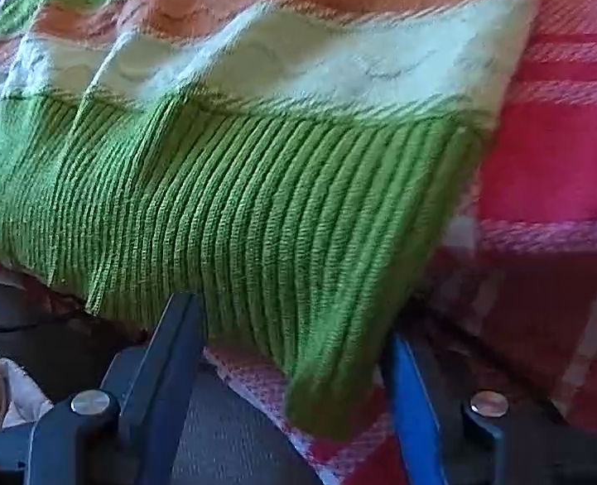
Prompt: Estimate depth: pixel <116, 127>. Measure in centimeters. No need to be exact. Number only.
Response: 18

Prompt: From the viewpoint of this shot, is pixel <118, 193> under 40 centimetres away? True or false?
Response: true

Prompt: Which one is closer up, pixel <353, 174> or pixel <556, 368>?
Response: pixel <353, 174>

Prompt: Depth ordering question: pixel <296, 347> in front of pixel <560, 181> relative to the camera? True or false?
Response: false

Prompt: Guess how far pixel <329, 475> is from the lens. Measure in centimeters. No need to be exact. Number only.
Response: 14

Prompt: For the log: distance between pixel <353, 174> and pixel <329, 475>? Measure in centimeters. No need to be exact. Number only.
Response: 9

